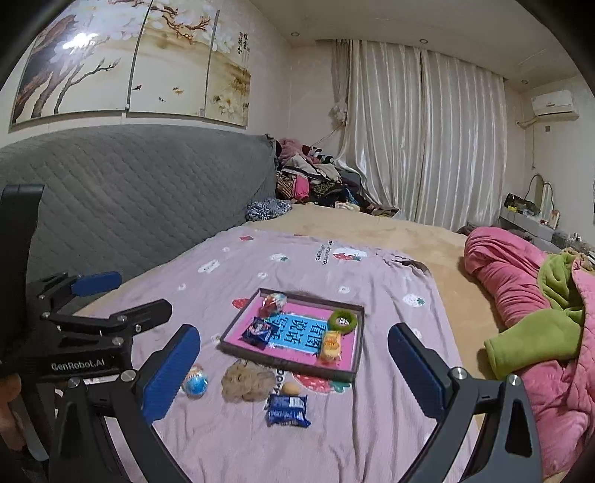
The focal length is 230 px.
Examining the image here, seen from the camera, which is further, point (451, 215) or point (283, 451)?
point (451, 215)

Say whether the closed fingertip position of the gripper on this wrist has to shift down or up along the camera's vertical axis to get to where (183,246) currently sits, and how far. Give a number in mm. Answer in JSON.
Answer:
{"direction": "up", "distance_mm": 100}

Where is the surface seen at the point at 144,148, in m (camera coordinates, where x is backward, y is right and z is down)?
(-0.705, -0.618, -0.456)

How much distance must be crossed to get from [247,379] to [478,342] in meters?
0.615

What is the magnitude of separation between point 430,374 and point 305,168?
213.1 cm

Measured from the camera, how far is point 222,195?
123.3 cm

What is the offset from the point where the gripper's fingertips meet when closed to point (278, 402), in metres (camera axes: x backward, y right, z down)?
(-0.210, -0.030, 0.211)

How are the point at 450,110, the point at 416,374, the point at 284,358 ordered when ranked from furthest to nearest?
the point at 450,110
the point at 284,358
the point at 416,374

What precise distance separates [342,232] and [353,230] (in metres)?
0.081

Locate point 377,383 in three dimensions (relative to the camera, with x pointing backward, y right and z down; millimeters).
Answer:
(-392, 166, 250)

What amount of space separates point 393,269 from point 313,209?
102.0cm

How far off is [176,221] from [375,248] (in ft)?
3.066

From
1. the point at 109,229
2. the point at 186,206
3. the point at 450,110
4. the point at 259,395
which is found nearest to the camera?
the point at 259,395

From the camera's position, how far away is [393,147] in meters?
2.264

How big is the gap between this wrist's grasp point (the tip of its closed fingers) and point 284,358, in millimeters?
382

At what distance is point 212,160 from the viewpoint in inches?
44.57

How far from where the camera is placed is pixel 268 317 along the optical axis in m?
0.589

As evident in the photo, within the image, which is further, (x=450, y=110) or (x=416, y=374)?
(x=450, y=110)

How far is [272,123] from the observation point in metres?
2.172

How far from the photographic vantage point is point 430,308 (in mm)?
608

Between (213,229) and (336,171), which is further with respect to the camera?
(336,171)

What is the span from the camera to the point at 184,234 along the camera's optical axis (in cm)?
97.5

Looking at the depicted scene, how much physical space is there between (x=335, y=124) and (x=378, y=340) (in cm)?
270.1

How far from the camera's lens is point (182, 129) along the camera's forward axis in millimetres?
956

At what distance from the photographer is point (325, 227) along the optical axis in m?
1.335

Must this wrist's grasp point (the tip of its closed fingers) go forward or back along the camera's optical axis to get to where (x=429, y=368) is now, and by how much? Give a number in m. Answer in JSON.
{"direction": "back", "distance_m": 0.057}

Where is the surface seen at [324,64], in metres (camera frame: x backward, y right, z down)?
(-2.117, 0.370, -2.506)
